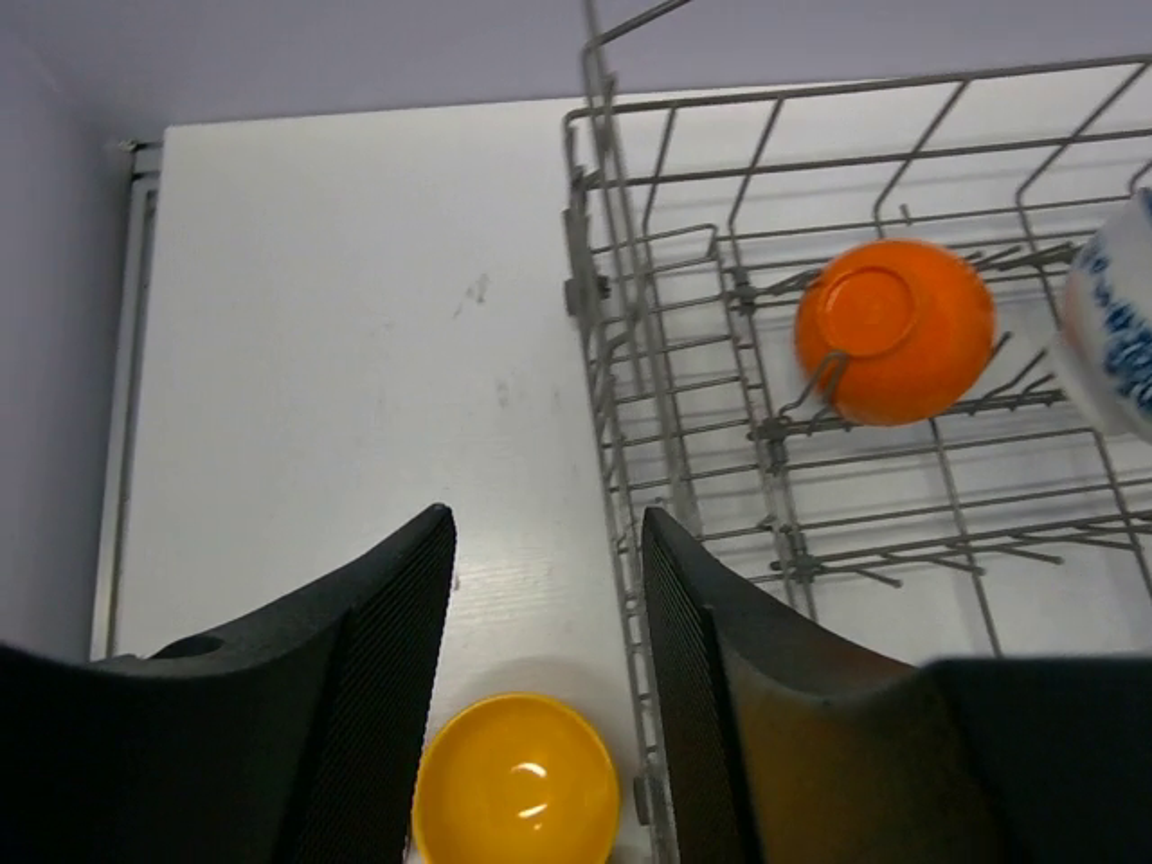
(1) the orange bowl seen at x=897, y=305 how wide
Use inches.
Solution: 4.2 inches
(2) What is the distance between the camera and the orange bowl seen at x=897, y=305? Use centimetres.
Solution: 38.9 centimetres
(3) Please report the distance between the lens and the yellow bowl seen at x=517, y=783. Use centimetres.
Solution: 41.0 centimetres
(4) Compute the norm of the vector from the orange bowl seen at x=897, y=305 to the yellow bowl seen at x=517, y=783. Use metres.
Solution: 0.349 metres
